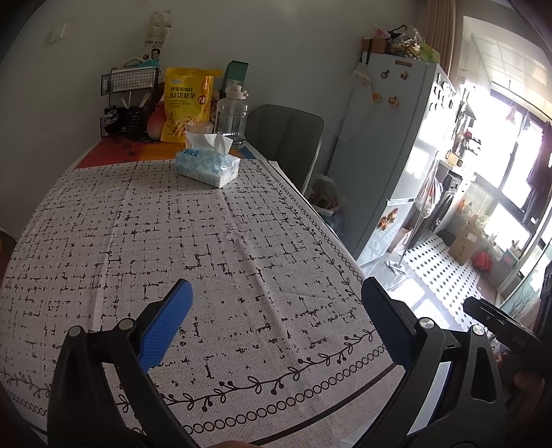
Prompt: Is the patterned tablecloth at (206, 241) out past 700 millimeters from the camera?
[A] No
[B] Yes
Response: A

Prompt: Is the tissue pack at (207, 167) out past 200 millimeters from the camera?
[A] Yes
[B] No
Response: A

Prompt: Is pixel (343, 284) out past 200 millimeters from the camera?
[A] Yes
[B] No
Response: A

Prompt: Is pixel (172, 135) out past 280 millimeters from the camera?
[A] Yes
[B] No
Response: A

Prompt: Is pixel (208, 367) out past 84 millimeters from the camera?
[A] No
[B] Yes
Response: B

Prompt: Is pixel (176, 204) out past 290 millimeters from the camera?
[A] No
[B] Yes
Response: B

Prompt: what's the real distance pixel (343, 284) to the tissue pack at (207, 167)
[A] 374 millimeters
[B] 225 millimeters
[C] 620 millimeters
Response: A

